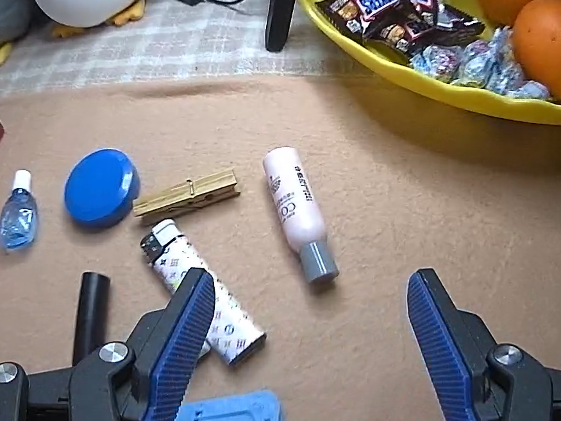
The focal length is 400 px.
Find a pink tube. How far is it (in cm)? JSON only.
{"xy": [296, 202], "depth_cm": 19.3}
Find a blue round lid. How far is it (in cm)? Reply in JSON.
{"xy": [100, 186], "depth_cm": 21.1}
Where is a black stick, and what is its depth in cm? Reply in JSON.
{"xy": [91, 305], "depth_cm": 17.2}
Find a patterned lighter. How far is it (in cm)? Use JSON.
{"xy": [232, 328], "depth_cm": 16.9}
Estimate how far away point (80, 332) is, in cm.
16.4
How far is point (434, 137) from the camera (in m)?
0.233
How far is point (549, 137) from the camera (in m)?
0.228
